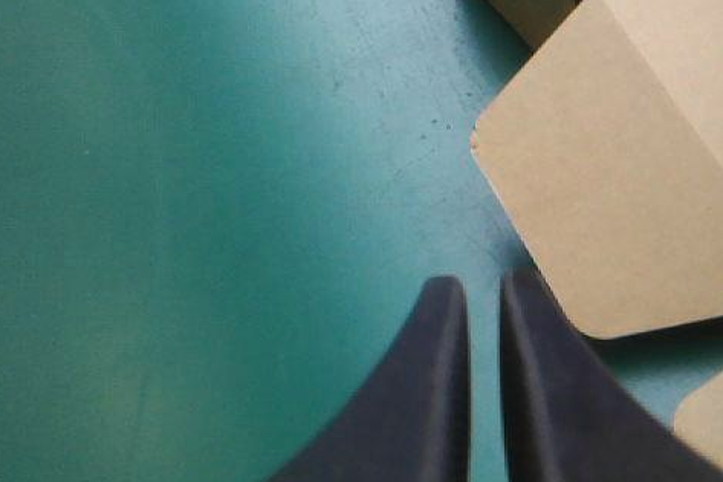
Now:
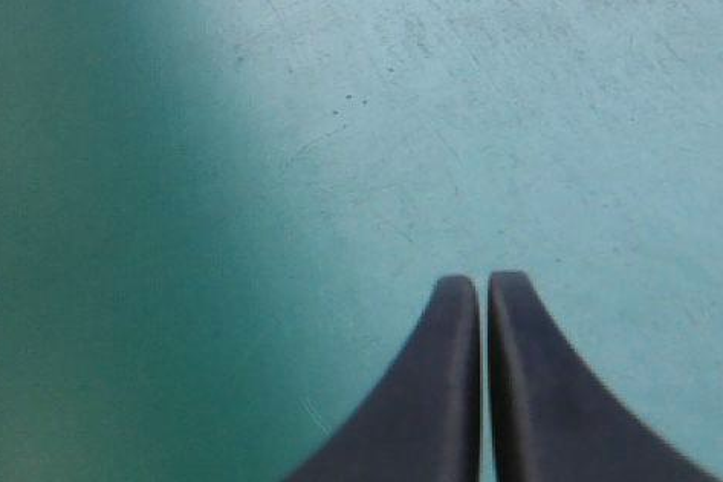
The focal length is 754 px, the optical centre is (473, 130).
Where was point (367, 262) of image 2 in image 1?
[459, 278]
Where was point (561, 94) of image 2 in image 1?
hidden
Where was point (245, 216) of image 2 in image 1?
[354, 234]
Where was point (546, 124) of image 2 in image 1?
hidden
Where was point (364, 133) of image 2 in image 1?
[449, 156]
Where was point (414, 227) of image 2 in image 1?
[498, 246]
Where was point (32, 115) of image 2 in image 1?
[165, 137]
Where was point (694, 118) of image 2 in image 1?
out of view
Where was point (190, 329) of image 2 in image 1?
[318, 336]
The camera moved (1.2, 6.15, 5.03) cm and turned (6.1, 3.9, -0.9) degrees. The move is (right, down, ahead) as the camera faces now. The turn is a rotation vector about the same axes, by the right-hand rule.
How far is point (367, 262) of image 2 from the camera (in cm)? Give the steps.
Match in image 1: (459, 278)
Lens distortion: small
With the camera's turn undone = (459, 278) rotated by (-6.1, -3.9, 0.9) degrees = (403, 364)
Parallax in y = 364 - 262 = 102 px
Pixels from centre = 364 - 130 = 234 px
Depth = (focal length × move down - pixels from centre × move ahead) / parallax = (754 × 6.15 - 234 × 5.03) / 102 = (4637.1 - 1177.02) / 102 = 3460.08 / 102 = 33.9 cm
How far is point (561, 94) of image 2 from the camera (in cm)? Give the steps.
Match in image 1: hidden, so can't triangulate
Estimated depth ≈ 40.6 cm
